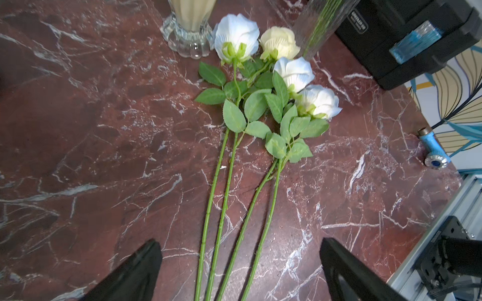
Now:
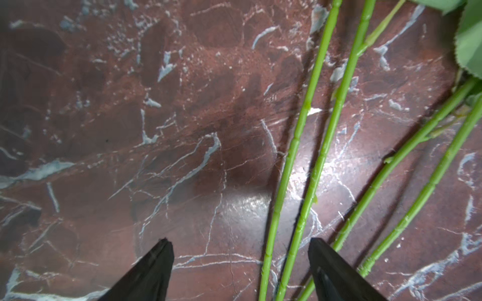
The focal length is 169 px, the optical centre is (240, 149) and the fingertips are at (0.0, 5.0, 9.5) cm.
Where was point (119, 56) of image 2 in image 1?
[142, 140]
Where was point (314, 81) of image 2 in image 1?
[221, 155]
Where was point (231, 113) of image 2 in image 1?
[188, 165]
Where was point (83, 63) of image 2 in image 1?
[124, 141]
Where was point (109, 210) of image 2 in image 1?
[107, 216]
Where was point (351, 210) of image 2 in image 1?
[246, 215]
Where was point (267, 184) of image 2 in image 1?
[203, 200]
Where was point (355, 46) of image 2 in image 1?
[234, 145]
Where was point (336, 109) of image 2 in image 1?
[230, 166]
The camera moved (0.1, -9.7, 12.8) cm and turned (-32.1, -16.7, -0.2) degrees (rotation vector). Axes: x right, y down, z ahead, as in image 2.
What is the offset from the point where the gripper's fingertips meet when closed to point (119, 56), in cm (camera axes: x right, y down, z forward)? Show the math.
In image 1: (142, 140)
Lens distortion: small
With the camera's turn undone = (142, 140) rotated by (32.1, 16.7, 0.2) degrees = (188, 38)
Disparity in x = 188 - 119 = 69 px
Pixels from centre = 188 - 240 = -52 px
Depth = (focal length * move right - pixels from centre * move ahead) / disparity = (169 * 0.1 - (-52) * 12.8) / 69 = (16.9 - (-665.6)) / 69 = 682.5 / 69 = 9.9 cm
Right of the camera ≈ -7.1 cm
Down from the camera ≈ -5.1 cm
From the fingertips = (right, down, depth) - fingertips = (-7.1, -5.1, 9.9) - (0.0, 5.0, 9.5) = (-7.1, -10.1, 0.4) cm
Would closing now pinch that exact spot? no
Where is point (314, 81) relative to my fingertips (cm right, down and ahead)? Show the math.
In image 1: (221, 155)
Lens distortion: small
With the camera's turn undone = (221, 155) rotated by (32.1, 16.7, 0.2) degrees = (273, 50)
Disparity in x = 273 - 314 = -41 px
Pixels from centre = 273 - 240 = 33 px
Depth = (focal length * move right - pixels from centre * move ahead) / disparity = (169 * 0.1 - 33 * 12.8) / (-41) = (16.9 - 422.4) / (-41) = -405.5 / (-41) = 9.9 cm
Right of the camera ≈ 4.3 cm
Down from the camera ≈ -3.7 cm
From the fingertips = (right, down, depth) - fingertips = (4.3, -3.7, 9.9) - (0.0, 5.0, 9.5) = (4.3, -8.7, 0.4) cm
Would closing now pinch that exact spot? no
